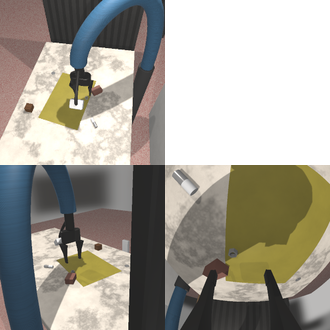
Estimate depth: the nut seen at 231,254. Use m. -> 0.157 metres.
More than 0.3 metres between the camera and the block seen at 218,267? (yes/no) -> No.
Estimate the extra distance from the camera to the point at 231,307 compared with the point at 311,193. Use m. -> 0.380 metres.
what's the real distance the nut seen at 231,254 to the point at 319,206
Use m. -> 0.193 metres.
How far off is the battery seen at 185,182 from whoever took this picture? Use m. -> 0.061 metres.
